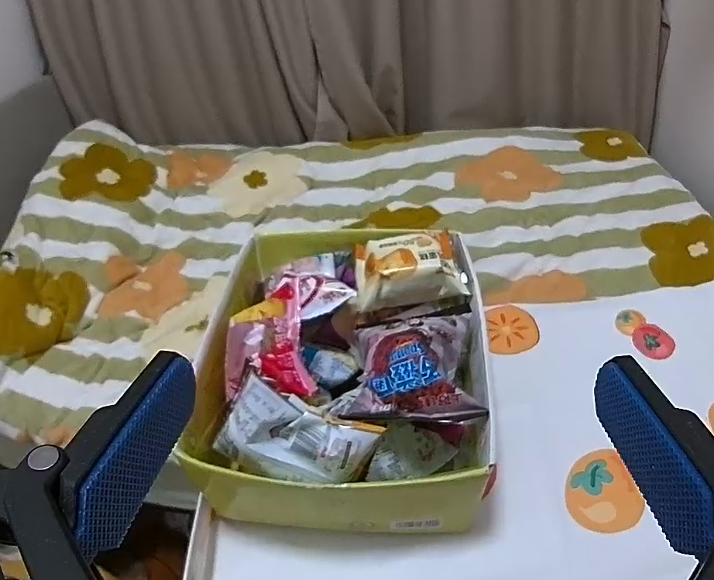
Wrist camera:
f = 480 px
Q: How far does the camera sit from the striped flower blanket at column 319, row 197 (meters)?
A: 1.352
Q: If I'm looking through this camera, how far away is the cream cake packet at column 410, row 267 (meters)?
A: 0.516
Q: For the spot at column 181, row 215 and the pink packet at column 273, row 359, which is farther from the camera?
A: spot at column 181, row 215
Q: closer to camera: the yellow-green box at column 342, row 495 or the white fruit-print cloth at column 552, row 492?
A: yellow-green box
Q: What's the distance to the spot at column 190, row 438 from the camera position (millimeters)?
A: 407
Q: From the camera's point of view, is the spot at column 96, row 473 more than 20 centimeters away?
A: no
